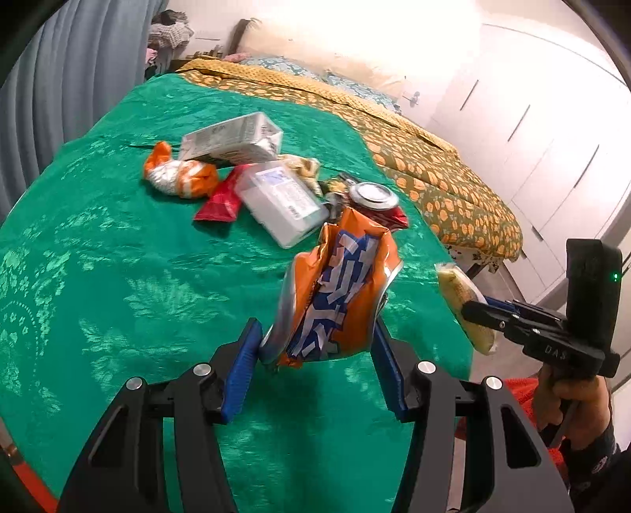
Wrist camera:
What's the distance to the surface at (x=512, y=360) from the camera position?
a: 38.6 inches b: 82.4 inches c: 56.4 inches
a
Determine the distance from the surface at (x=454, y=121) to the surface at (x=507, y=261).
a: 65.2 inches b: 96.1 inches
a
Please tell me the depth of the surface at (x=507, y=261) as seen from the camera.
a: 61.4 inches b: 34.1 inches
a
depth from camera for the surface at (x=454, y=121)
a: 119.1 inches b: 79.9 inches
b
